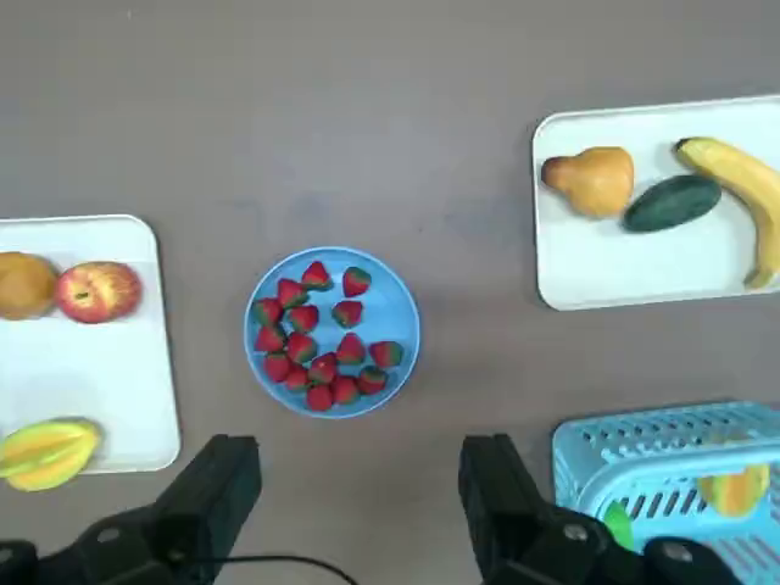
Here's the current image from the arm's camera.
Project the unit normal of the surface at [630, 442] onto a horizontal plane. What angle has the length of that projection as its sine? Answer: approximately 88 deg
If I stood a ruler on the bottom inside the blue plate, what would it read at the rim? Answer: approximately 0.023 m
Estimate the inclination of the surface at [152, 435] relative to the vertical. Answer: approximately 90 deg
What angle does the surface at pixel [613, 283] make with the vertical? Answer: approximately 90 deg
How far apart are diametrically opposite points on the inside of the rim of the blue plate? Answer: approximately 0.189 m
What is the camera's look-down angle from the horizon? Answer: approximately 82 deg
